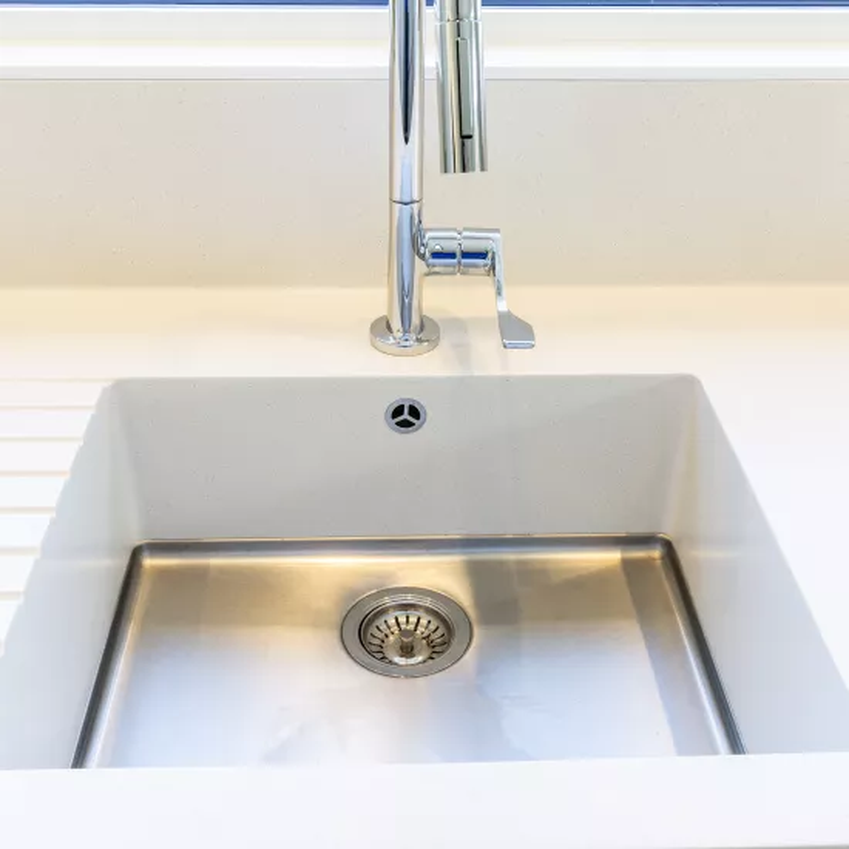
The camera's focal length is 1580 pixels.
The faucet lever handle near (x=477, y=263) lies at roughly 130.6 centimeters from the camera.
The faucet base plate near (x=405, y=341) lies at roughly 136.7 centimeters from the camera.
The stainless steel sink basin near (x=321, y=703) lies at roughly 128.8 centimeters from the camera.
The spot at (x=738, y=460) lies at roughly 124.5 centimeters from the camera.
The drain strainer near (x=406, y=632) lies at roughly 136.8 centimeters from the camera.
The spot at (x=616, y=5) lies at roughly 147.0 centimeters from the camera.
